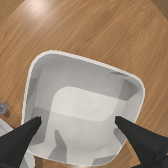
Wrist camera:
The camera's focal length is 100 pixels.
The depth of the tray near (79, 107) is 15.7 cm.
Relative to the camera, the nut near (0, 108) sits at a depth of 13.6 cm.
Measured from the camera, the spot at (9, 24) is 12.6 cm away.
